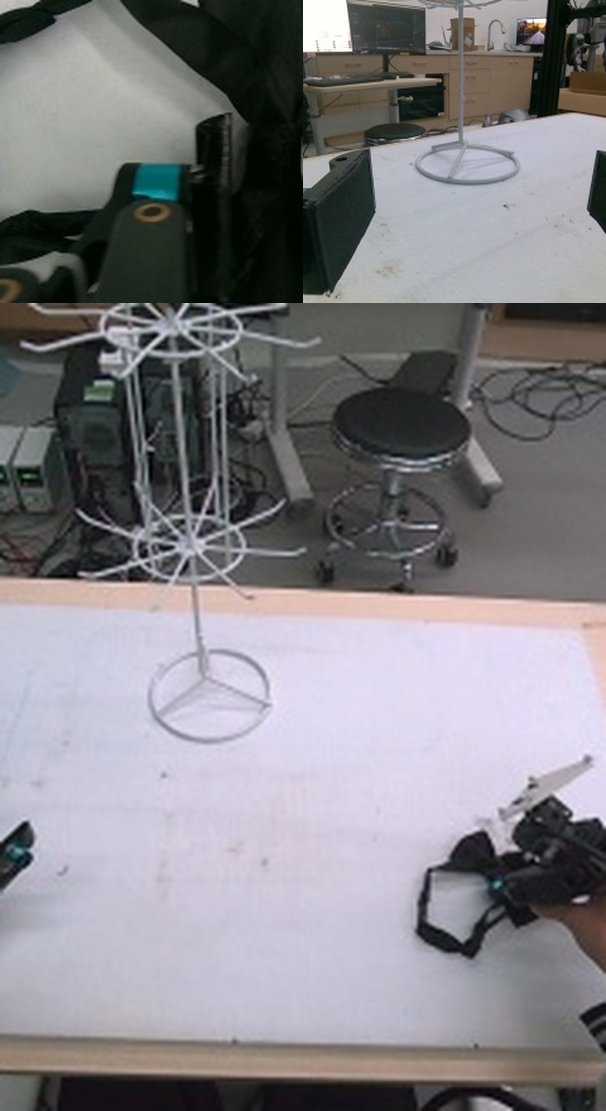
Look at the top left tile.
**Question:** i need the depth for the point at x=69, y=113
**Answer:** The camera is 12.6cm from the point at x=69, y=113.

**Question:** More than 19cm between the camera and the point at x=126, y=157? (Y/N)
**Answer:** N

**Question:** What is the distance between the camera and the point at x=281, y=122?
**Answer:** Approximately 9.1cm.

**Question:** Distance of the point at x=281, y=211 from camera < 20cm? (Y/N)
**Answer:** Y

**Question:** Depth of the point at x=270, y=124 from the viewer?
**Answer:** Looks like 9.2cm.

